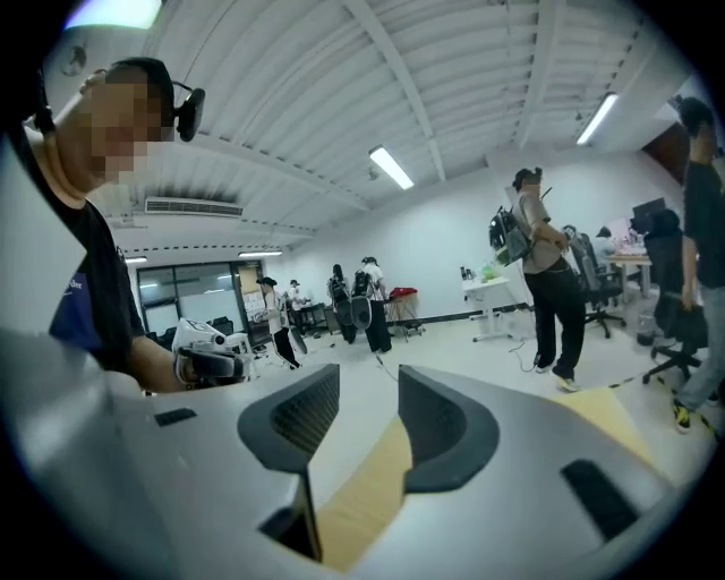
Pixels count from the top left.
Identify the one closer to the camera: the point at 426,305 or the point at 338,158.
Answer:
The point at 338,158.
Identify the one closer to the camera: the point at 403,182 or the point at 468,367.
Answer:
The point at 468,367.
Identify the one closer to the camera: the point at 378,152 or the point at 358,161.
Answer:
The point at 378,152.
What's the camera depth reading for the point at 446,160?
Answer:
Around 2.51m.
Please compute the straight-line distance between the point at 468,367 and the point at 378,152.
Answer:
Around 2.54m.
